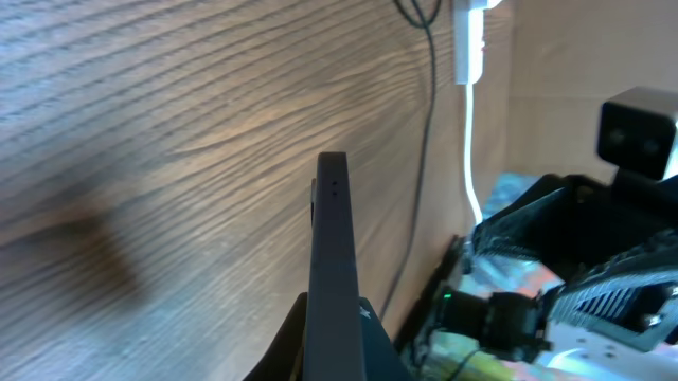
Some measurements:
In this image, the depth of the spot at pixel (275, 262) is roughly 25.9 centimeters.
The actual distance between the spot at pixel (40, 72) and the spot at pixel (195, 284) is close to 12.8 centimeters.
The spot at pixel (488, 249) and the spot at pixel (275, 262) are 15.1 centimeters apart.
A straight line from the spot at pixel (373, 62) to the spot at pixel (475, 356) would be 43.0 centimeters long.
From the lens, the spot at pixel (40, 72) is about 13.3 centimeters away.
